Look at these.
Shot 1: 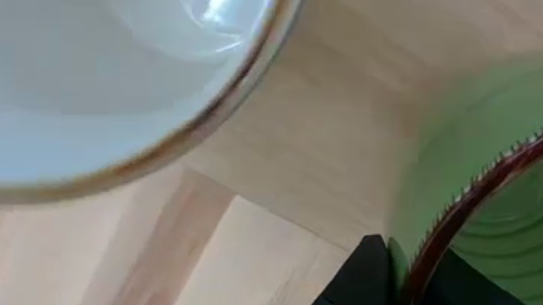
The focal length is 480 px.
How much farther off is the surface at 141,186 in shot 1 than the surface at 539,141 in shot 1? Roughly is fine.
18 centimeters
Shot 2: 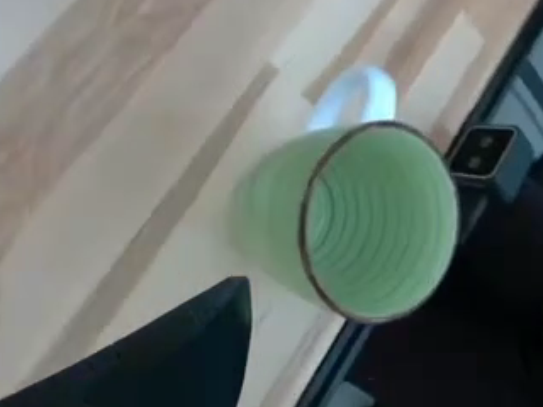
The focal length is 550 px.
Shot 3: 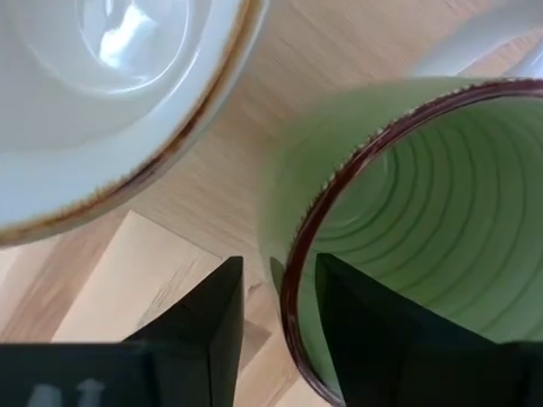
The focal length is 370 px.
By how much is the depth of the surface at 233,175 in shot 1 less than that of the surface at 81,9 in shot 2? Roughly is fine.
8 centimeters
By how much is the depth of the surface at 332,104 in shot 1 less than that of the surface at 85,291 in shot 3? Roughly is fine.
4 centimeters
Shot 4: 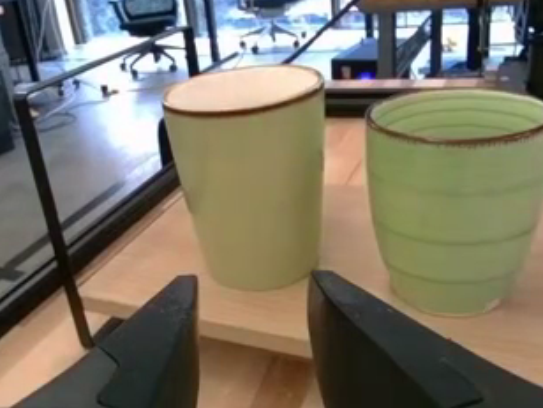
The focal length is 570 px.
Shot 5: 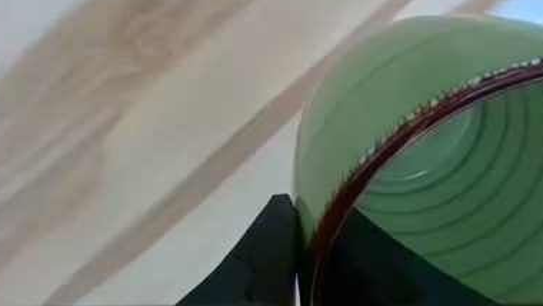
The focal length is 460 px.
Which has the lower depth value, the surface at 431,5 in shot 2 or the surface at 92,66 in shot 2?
The surface at 92,66 in shot 2
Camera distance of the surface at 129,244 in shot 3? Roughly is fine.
22 centimeters
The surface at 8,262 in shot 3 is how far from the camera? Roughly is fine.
21 centimeters
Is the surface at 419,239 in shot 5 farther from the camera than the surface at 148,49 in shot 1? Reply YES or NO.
NO
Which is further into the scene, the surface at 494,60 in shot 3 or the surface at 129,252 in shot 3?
The surface at 129,252 in shot 3
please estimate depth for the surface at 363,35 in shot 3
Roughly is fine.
17 centimeters
